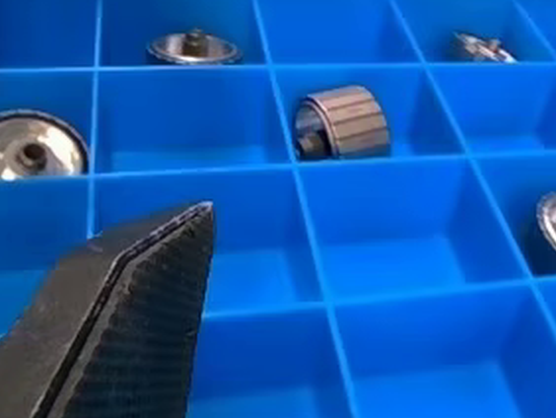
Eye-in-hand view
Prompt: What's the additional depth of the spot at pixel 184,129 compared with the spot at pixel 184,310 (centimetres)? Roughly is fine.
Response: 17 cm.

Prompt: Looking at this photo, would you say the spot at pixel 460,342 is nearer to the camera than the spot at pixel 393,247?
Response: Yes.

Prompt: Can you tell me whether the spot at pixel 105,2 or the spot at pixel 336,351 is closer to the camera?
Response: The spot at pixel 336,351.

Prompt: Distance between the spot at pixel 105,2 and the spot at pixel 271,85 please
[centimetres] Roughly is fine.
Response: 7 cm.

Prompt: What is the depth value of the spot at pixel 271,85 (centimetres)? Roughly is fine.
Response: 25 cm.

Prompt: what is distance between the spot at pixel 184,310 and the spot at pixel 336,351
[centimetres] Roughly is fine.
Response: 10 cm.

